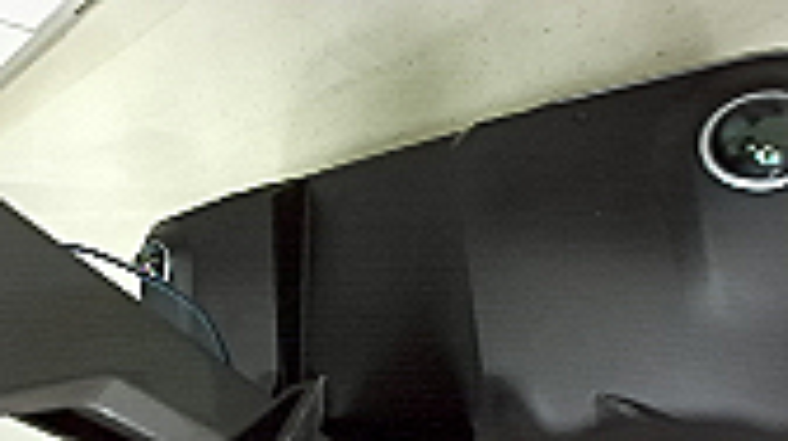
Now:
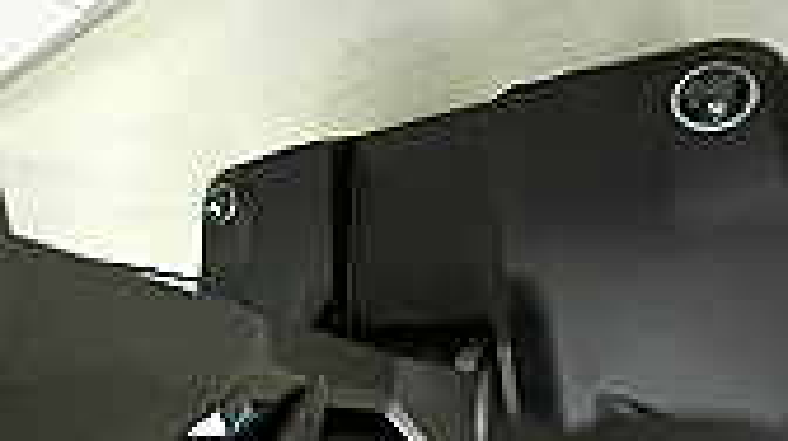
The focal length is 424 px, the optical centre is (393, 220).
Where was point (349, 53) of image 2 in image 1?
[313, 64]
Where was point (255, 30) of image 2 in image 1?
[212, 42]
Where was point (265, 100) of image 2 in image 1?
[226, 120]
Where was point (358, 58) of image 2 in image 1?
[323, 69]
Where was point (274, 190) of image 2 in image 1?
[212, 244]
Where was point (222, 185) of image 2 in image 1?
[155, 242]
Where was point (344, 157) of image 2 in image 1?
[291, 202]
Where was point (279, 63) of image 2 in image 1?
[238, 77]
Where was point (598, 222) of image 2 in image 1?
[602, 304]
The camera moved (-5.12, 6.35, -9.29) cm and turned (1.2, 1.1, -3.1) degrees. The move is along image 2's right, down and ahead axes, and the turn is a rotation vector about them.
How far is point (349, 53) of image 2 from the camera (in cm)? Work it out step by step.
Same point in image 1: (313, 64)
Lens distortion: small
With the camera's turn undone = (313, 64) rotated by (-1.2, -1.1, 3.1) degrees = (313, 69)
Disparity in x = 313 - 349 = -36 px
Pixels from centre = 313 - 393 = -80 px
Depth = (focal length * move right - pixels from centre * move ahead) / disparity = (424 * (-5.12) - (-80) * (-9.29)) / (-36) = (-2170.88 - 743.2) / (-36) = -2914.08 / (-36) = 80.9 cm
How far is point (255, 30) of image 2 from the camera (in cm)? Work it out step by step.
Same point in image 1: (212, 42)
Lens distortion: small
With the camera's turn undone = (212, 42) rotated by (-1.2, -1.1, 3.1) degrees = (214, 41)
Disparity in x = 214 - 255 = -41 px
Pixels from centre = 214 - 393 = -179 px
Depth = (focal length * move right - pixels from centre * move ahead) / disparity = (424 * (-5.12) - (-179) * (-9.29)) / (-41) = (-2170.88 - 1662.91) / (-41) = -3833.79 / (-41) = 93.5 cm
